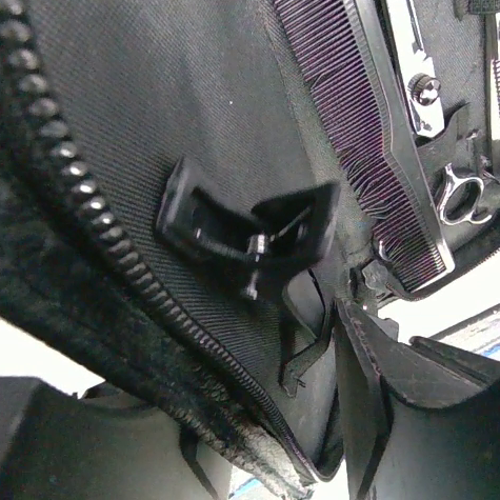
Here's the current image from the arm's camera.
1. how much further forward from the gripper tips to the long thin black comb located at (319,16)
4.4 cm
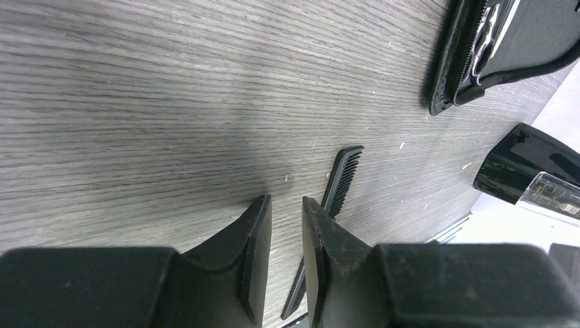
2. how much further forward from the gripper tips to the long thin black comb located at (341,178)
3.1 cm
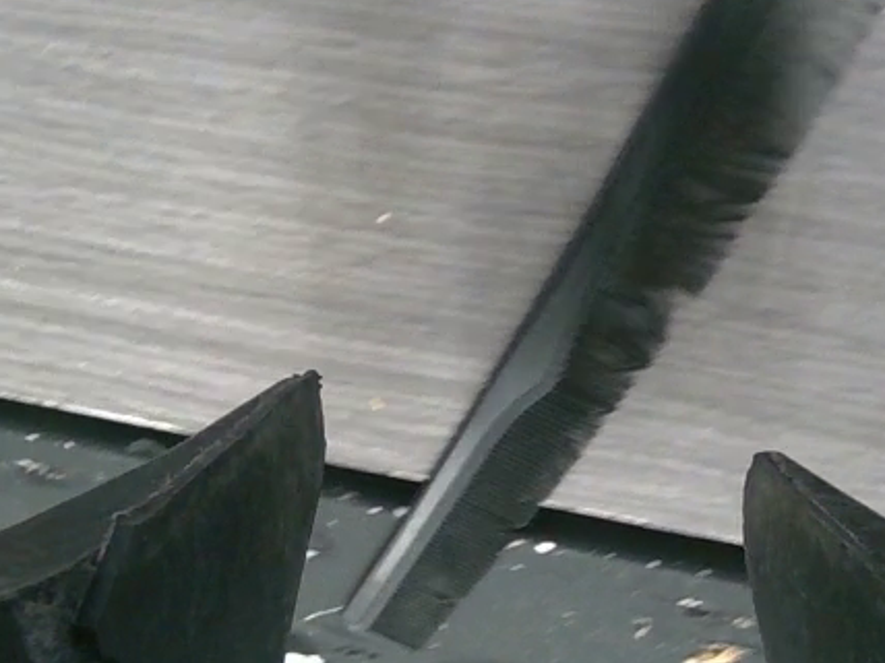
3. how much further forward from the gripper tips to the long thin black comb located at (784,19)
4.9 cm
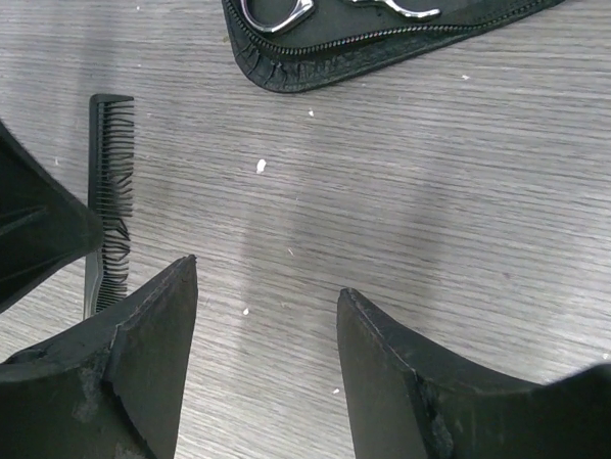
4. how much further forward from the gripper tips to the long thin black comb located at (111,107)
10.3 cm
